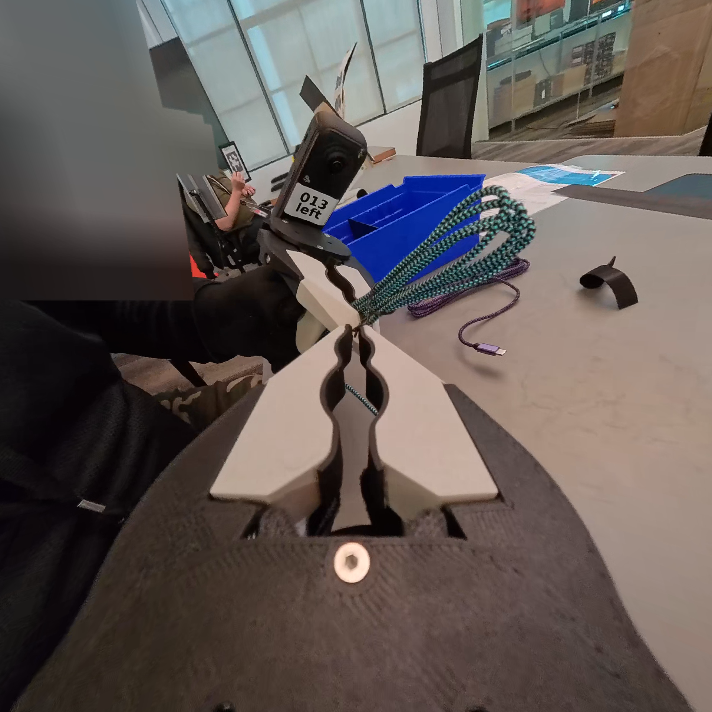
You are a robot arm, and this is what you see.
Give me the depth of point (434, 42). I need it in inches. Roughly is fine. 158 in
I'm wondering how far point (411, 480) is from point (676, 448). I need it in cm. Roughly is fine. 23 cm
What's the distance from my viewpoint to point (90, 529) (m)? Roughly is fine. 0.19 m
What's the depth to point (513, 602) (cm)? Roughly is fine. 5 cm
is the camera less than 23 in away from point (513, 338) Yep
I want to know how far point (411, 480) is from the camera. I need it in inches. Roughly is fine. 3 in
